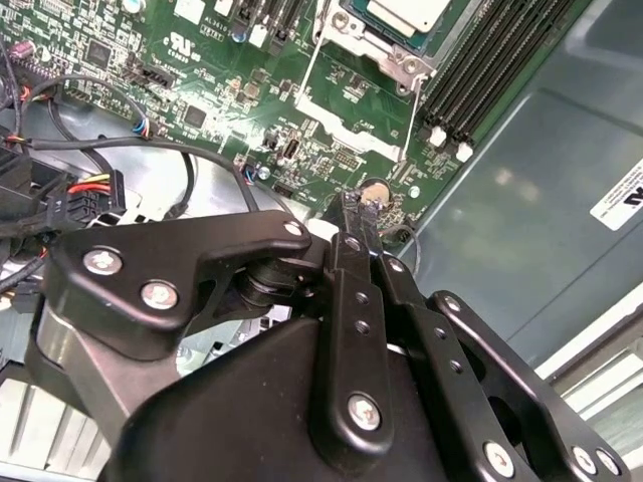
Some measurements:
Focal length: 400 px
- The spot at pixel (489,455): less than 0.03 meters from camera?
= Nope.
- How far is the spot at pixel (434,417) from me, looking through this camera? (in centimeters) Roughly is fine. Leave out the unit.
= 8
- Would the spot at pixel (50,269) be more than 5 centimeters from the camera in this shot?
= Yep.
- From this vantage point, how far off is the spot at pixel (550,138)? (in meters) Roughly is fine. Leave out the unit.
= 0.20
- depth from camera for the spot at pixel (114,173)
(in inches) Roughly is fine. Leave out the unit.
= 9
